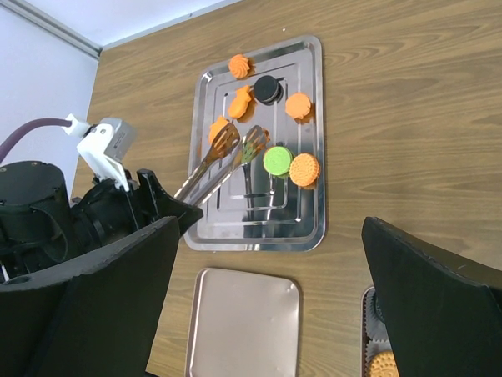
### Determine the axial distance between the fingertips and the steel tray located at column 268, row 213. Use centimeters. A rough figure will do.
20

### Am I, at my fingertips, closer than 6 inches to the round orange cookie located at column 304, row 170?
No.

